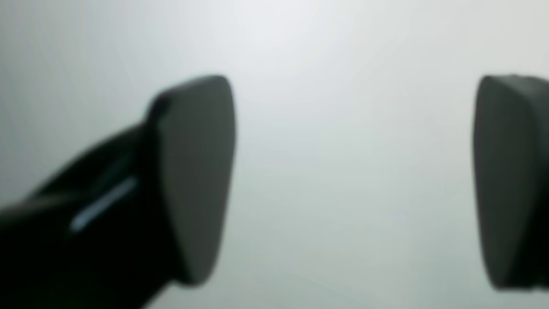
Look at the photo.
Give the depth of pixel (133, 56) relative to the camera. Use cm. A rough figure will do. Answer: About 25 centimeters
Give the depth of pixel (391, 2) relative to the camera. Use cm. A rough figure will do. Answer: About 28 centimeters
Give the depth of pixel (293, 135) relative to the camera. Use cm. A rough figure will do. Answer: About 26 centimeters
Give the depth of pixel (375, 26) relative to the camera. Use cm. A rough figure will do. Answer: About 28 centimeters
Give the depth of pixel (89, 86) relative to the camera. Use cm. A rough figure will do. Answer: About 25 centimeters
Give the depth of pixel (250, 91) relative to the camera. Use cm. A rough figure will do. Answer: About 26 centimeters
